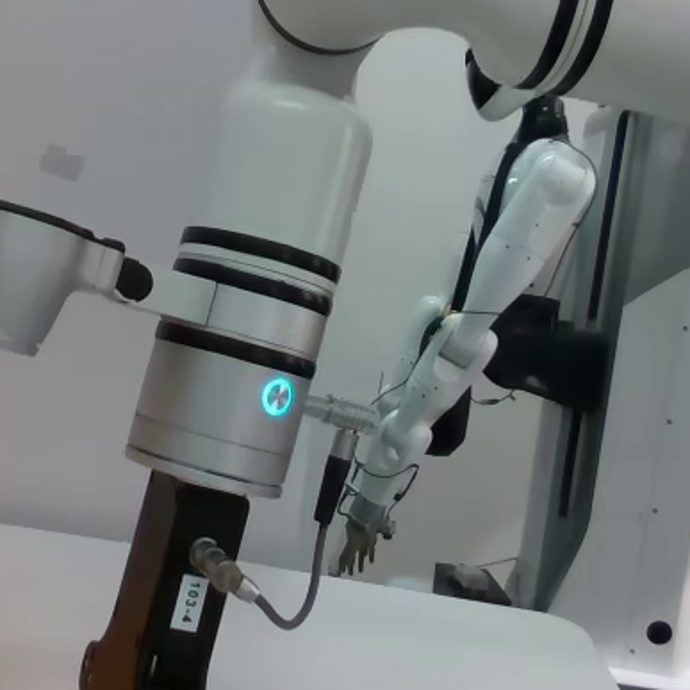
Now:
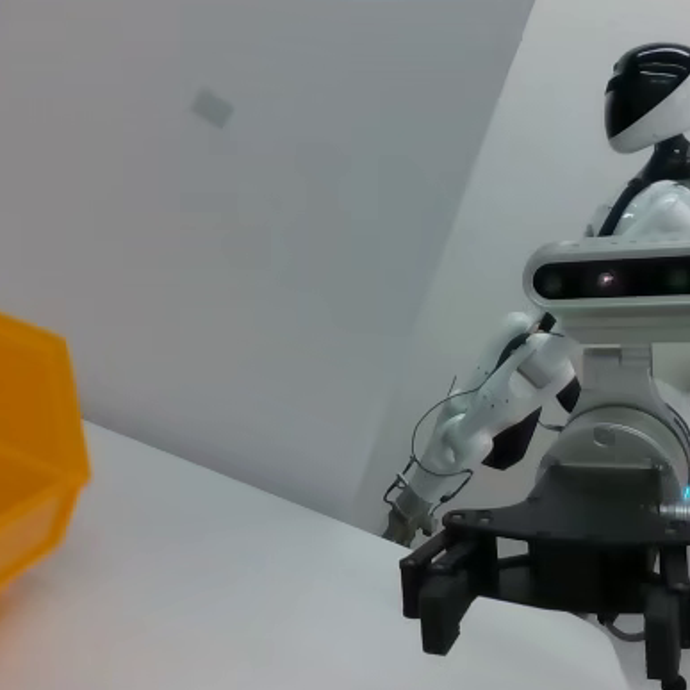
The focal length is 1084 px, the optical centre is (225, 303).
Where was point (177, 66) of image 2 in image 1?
[14, 127]
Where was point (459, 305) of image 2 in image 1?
[371, 300]
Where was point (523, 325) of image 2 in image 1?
[436, 308]
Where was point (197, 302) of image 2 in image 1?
[87, 369]
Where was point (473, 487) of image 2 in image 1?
[422, 480]
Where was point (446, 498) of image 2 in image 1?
[399, 496]
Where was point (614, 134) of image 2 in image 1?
[481, 104]
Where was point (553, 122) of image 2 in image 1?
[422, 103]
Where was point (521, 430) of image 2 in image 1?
[456, 413]
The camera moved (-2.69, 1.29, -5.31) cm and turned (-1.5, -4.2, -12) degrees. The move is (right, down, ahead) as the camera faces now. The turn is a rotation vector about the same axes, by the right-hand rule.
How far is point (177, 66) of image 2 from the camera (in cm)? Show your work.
Same point in image 1: (14, 127)
Lens distortion: small
With the camera's turn undone = (14, 127) rotated by (1.5, 4.2, 12) degrees = (138, 68)
Parallax in x = 138 - 177 = -39 px
Pixels from centre = 138 - 225 = -87 px
Depth = (focal length × move right - pixels from centre × move ahead) / parallax = (1084 × (-2.69) - (-87) × (-5.31)) / (-39) = (-2915.96 - 461.97) / (-39) = -3377.93 / (-39) = 86.6 cm
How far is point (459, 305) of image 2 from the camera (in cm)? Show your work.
Same point in image 1: (371, 300)
Lens distortion: small
With the camera's turn undone = (371, 300) rotated by (1.5, 4.2, 12) degrees = (453, 311)
Parallax in x = 453 - 459 = -6 px, too small to triangulate
Depth ≈ 265.3 cm
